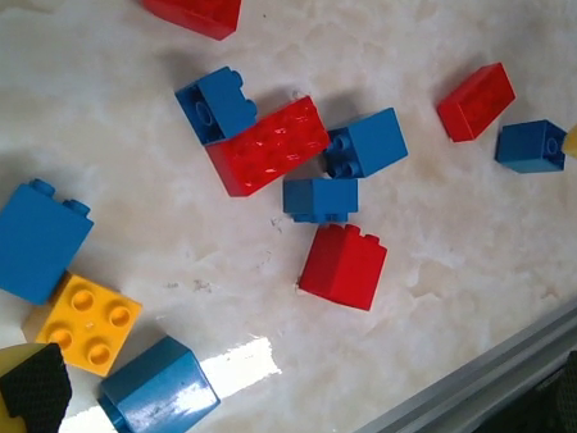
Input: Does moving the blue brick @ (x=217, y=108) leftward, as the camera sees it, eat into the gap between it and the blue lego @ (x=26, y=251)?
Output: yes
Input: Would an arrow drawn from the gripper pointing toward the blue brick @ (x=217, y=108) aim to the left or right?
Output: left
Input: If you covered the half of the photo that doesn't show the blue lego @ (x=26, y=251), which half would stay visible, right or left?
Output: left
